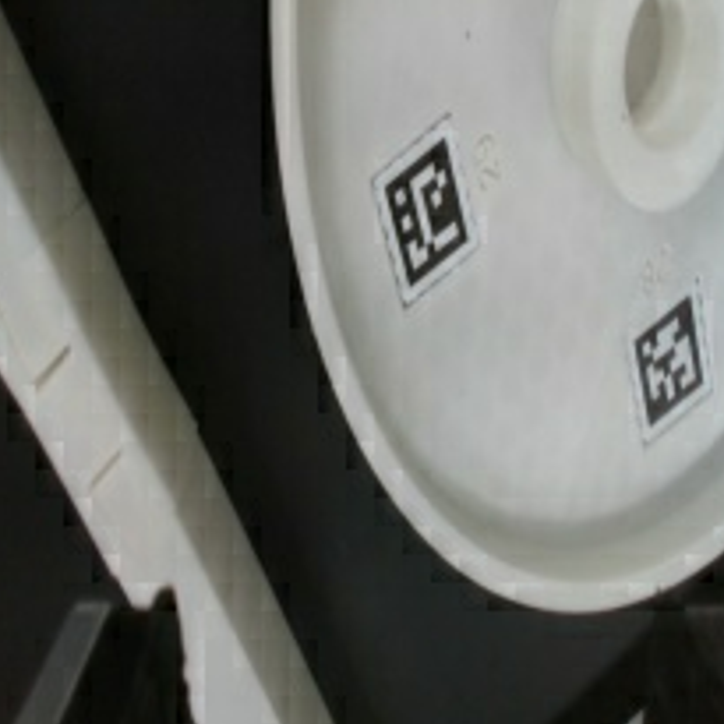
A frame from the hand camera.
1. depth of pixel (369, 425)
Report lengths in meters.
0.163 meters
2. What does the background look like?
A plain dark, nearly black surface
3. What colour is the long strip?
Off-white
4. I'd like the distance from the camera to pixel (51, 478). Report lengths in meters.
0.176 meters
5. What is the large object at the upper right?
A round plate with a raised rim and hub
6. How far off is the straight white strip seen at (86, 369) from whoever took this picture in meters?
0.146 meters
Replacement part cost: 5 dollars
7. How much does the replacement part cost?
5 dollars
